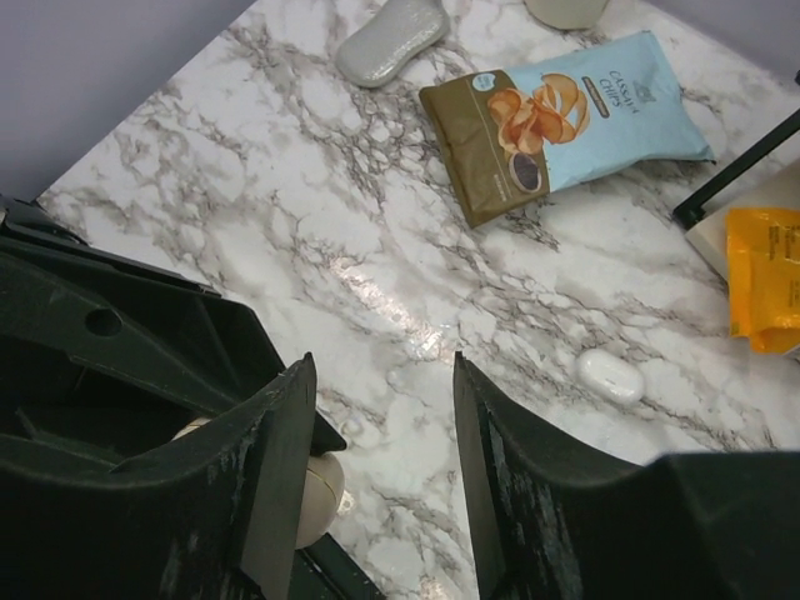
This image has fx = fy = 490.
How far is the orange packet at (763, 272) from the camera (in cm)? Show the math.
Actual size ≈ 12.9 cm
Endpoints: (763, 209), (763, 353)
Apparent size = 353 − 209 = 144 px
Distance = focal length × actual size ÷ apparent size = 490 × 12.9 ÷ 144 = 43.9 cm
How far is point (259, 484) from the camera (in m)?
0.089
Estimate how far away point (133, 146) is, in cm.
64.4
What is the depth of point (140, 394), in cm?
18.3
